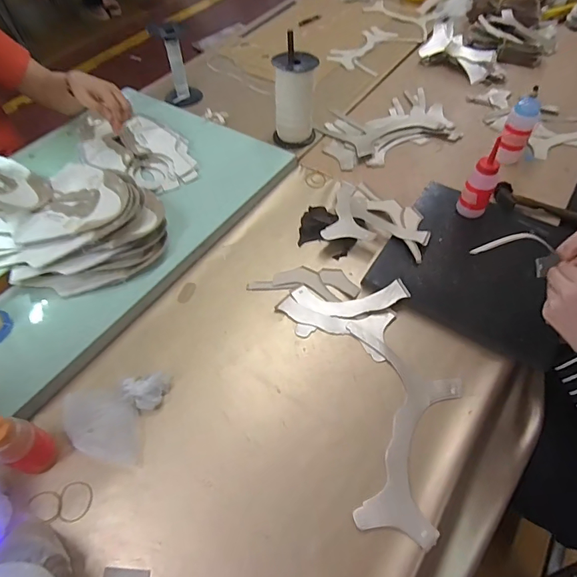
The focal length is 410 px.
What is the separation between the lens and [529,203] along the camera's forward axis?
789 millimetres

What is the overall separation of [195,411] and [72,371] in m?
0.197

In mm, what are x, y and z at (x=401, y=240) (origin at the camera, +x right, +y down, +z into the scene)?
(200, -85, 734)

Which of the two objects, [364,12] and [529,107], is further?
[364,12]

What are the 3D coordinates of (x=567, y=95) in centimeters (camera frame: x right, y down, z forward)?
(72.3, -49.8, 107.0)

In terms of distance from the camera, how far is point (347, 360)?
0.629 m

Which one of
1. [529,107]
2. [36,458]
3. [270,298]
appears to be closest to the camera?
[36,458]

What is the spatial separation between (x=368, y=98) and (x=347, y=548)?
38.21 inches

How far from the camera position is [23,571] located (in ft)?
1.356

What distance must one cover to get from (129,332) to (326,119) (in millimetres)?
671

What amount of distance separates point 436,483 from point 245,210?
571 millimetres

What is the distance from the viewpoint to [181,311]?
695 millimetres

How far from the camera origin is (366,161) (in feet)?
3.004

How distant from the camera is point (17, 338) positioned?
2.159ft

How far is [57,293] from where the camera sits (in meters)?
0.687

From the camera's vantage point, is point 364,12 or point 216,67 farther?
point 364,12

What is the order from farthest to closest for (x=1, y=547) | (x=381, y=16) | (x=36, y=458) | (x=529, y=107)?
(x=381, y=16) → (x=529, y=107) → (x=36, y=458) → (x=1, y=547)

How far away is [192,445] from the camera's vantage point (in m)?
0.561

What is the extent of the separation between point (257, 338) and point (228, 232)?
9.39 inches

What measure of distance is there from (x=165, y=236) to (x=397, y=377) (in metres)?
0.462

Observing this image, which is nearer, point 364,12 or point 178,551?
point 178,551

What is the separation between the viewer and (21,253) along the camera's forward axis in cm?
68.5

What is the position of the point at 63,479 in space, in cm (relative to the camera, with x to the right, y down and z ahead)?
(-29.3, 24.8, 53.8)
